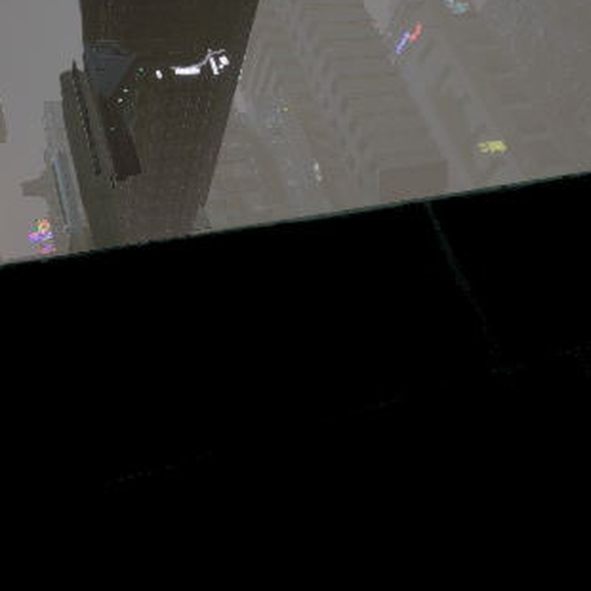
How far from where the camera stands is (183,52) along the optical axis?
19427mm

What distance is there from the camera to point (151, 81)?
1994 centimetres

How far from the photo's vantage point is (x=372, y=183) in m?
69.3

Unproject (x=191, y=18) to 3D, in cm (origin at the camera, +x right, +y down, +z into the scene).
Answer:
(-338, -919, 1939)

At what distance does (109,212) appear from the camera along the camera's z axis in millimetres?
15707

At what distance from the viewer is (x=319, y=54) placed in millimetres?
75244

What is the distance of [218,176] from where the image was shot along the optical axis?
67008 millimetres

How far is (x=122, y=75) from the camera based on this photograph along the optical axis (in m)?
18.4

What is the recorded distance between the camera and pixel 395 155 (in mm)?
69406

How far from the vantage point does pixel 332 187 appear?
238 ft
